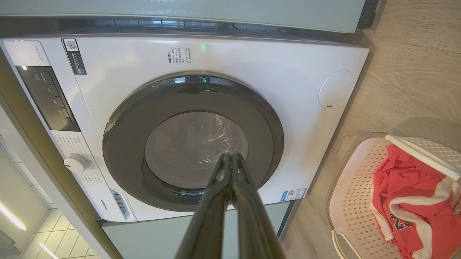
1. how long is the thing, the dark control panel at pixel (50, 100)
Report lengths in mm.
I'd guess 159 millimeters.
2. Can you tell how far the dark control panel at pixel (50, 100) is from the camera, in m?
It's roughly 0.396 meters from the lens.
